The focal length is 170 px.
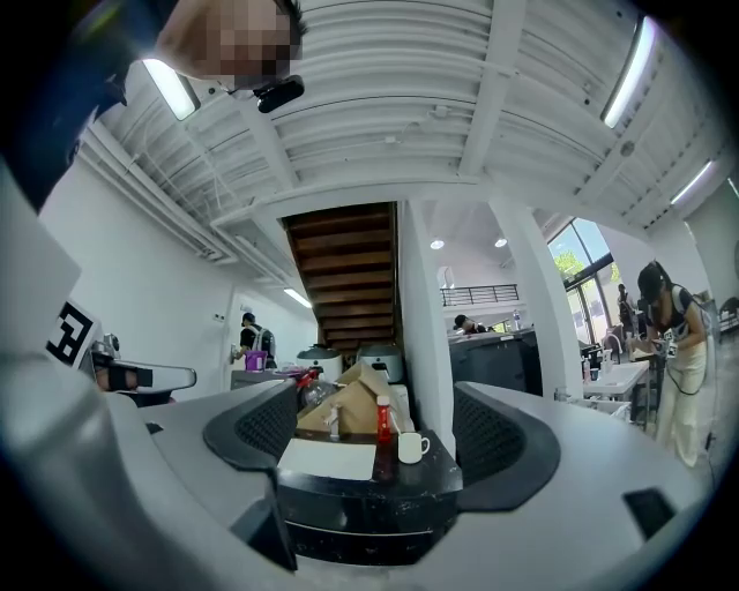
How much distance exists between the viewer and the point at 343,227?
1.905 meters

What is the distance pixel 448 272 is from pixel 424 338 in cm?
659.1

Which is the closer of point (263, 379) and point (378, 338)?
point (263, 379)

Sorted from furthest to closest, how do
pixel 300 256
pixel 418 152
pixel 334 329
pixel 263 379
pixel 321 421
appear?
pixel 334 329, pixel 300 256, pixel 418 152, pixel 263 379, pixel 321 421

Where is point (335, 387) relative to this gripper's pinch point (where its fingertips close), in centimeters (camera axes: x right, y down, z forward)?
(-24.7, 61.6, 108.4)

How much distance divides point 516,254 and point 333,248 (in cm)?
190.8

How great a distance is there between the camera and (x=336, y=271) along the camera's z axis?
2.301 metres

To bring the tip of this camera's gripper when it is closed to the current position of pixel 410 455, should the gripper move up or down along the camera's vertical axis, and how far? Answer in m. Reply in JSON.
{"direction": "down", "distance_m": 0.504}

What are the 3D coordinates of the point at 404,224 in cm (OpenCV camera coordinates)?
(40.1, -83.3, 190.1)

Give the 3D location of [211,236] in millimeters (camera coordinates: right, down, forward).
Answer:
(-1852, -714, 1570)

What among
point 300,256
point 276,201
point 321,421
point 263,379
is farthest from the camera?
point 300,256

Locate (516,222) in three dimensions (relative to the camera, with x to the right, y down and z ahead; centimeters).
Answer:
(123.1, -62.6, 114.1)

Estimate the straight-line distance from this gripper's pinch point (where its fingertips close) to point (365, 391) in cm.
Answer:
82.2

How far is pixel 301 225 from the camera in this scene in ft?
5.982

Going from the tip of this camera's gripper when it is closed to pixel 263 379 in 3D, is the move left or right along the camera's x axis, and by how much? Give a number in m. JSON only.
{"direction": "left", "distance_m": 0.717}

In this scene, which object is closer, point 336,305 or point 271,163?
point 271,163

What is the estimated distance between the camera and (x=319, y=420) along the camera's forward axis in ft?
2.652

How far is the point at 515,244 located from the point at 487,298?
673.1 cm

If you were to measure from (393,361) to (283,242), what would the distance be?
192.1cm

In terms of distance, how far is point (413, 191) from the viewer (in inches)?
56.41

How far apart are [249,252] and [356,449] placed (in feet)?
7.959

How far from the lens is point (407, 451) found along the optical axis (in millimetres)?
492

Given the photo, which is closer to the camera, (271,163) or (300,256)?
(271,163)

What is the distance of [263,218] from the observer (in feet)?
5.222

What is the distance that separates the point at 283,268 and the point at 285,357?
2.091m

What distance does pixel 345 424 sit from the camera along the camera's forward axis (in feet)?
2.611

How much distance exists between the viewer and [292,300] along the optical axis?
162.63 inches
